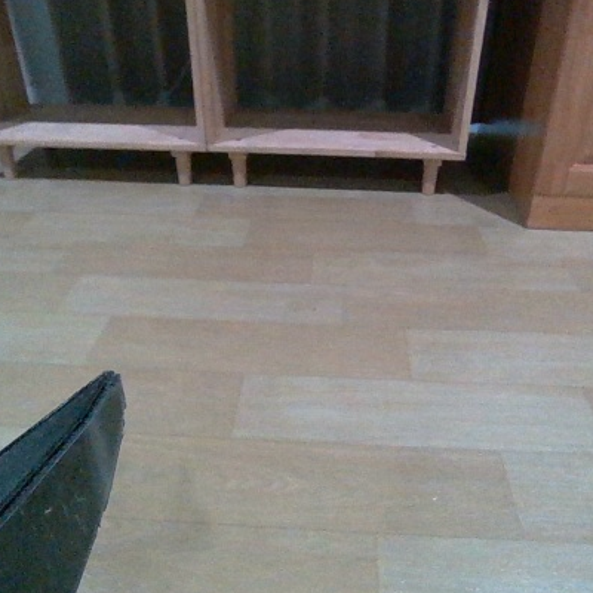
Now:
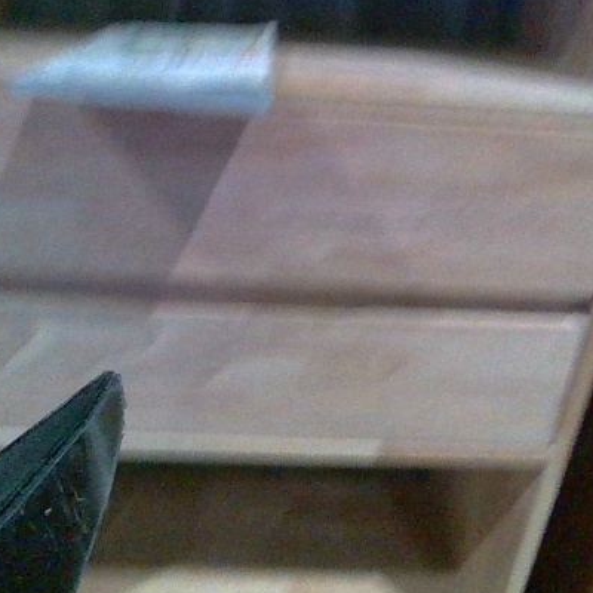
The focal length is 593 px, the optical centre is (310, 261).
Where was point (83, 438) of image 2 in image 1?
on the gripper
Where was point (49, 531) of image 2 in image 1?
on the gripper
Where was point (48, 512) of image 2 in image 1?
on the gripper
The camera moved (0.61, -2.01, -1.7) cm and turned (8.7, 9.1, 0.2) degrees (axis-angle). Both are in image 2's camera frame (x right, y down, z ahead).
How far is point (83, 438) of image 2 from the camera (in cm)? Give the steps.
In image 1: it moves with the camera, so can't triangulate
Depth by eye ≈ 8.5 cm
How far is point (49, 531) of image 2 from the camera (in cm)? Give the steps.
In image 1: it moves with the camera, so can't triangulate
Depth by eye ≈ 7.8 cm
